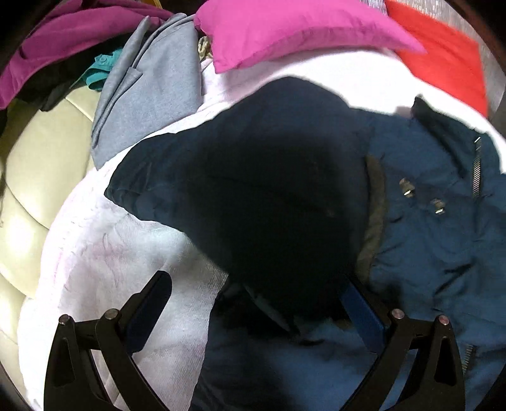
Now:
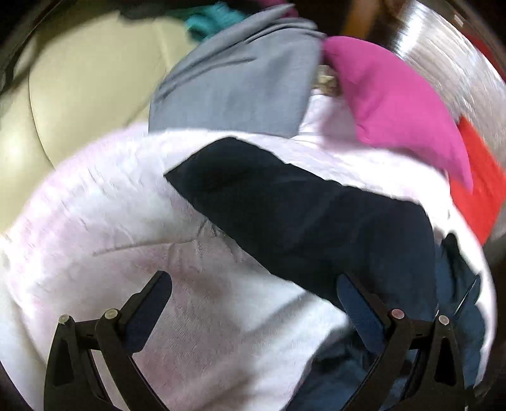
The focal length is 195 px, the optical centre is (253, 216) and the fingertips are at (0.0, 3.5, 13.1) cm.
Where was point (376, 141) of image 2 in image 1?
[237, 62]
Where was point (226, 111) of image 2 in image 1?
[136, 125]
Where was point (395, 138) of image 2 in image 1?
[258, 45]
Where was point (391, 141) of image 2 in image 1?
[255, 50]
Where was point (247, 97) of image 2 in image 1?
[146, 105]
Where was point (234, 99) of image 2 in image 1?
[138, 112]
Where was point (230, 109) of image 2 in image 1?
[138, 121]
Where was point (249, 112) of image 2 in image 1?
[152, 115]
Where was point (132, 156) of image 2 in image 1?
[90, 194]
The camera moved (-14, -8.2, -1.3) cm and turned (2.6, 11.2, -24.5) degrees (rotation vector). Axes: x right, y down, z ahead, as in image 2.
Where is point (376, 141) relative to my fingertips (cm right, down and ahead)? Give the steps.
Match in image 1: (237, 62)
Lens distortion: too large to triangulate
Depth ≈ 21.2 cm
Right of the camera ≈ 16.8 cm
Down from the camera ≈ -10.1 cm
From the fingertips = (right, down, depth) − fingertips = (16.8, -10.1, 21.2) − (0.0, 3.5, 13.1) = (16.8, -13.6, 8.1) cm
Would closing now pinch that exact spot? no
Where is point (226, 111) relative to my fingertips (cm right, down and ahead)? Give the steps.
Match in image 1: (136, 125)
Lens distortion: too large to triangulate
Depth ≈ 26.6 cm
Right of the camera ≈ -4.0 cm
Down from the camera ≈ -16.0 cm
From the fingertips = (right, down, depth) − fingertips = (-4.0, -16.0, 26.6) − (0.0, 3.5, 13.1) = (-4.0, -19.5, 13.5) cm
Would closing now pinch that exact spot? no
